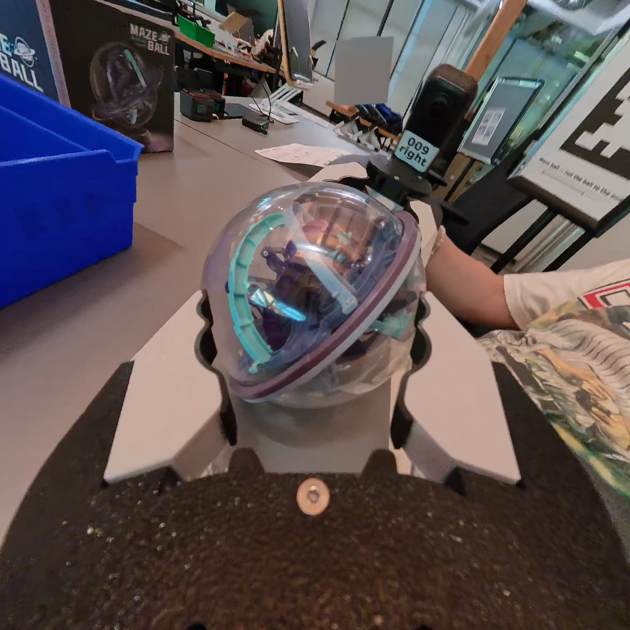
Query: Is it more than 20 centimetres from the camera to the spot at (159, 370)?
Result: No
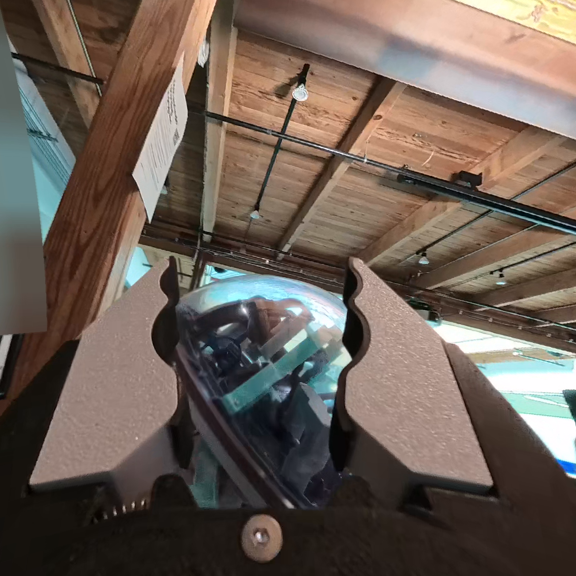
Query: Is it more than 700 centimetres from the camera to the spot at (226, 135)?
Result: No
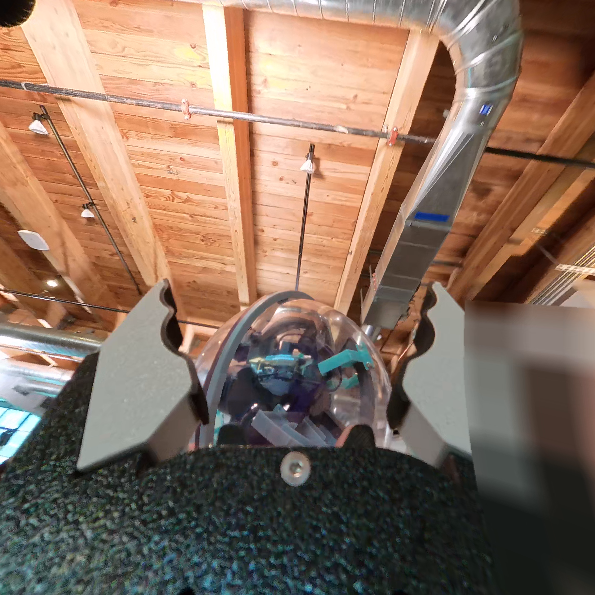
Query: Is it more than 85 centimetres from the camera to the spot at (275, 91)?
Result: Yes
